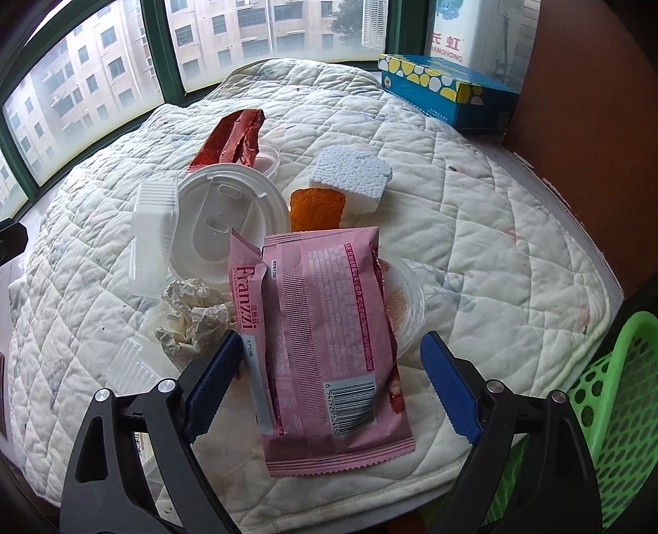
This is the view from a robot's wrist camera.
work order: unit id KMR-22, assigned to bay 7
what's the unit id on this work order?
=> KMR-22
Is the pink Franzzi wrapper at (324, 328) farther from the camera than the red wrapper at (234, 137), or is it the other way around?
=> red wrapper
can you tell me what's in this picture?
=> a gripper is reaching over a pile of wrappers, plastic lids and other bits of rubbish on a white quilted mat by a window.
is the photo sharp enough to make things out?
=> yes, it's mostly clear, though the view out the window is washed out.
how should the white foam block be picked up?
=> gently, so it doesn't crumble or dent
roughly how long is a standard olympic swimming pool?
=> 50 metres
